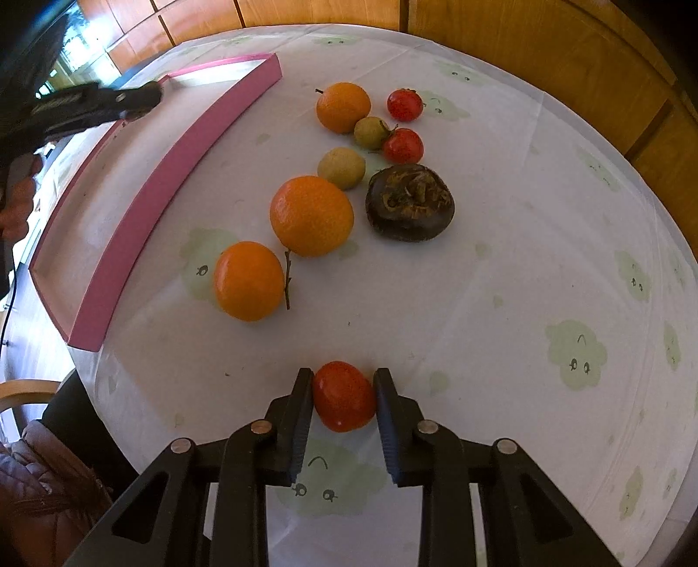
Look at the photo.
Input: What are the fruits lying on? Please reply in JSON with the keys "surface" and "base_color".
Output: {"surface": "tablecloth", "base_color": "white"}
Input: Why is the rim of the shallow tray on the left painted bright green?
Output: It's pink, not green.
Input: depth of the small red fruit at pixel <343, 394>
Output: Depth: 10.7 cm.
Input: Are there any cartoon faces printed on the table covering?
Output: Yes, some of its green shapes have little faces.
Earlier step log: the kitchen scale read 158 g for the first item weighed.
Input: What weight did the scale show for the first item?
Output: 158 g
